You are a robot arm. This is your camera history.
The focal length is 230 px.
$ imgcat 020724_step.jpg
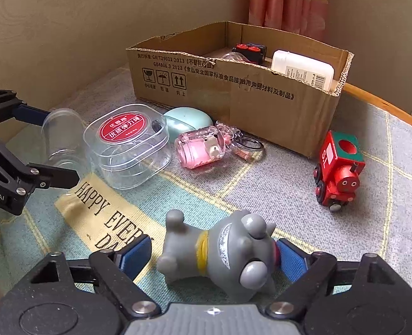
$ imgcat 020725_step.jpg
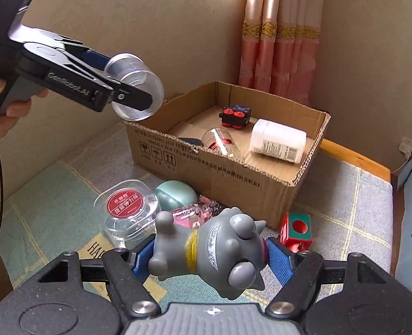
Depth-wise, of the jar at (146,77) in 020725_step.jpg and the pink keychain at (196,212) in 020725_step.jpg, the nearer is the jar.
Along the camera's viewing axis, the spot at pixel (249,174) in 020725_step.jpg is 250 millimeters out.
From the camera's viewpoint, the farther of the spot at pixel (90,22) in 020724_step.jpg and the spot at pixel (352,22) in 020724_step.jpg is the spot at pixel (352,22) in 020724_step.jpg.
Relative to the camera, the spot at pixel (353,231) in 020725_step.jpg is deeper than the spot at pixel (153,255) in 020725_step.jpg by 160 millimeters.
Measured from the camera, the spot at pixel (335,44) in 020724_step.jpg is 1041 millimeters away.
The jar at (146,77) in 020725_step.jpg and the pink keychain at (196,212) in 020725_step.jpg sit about 157 millimeters from each other.
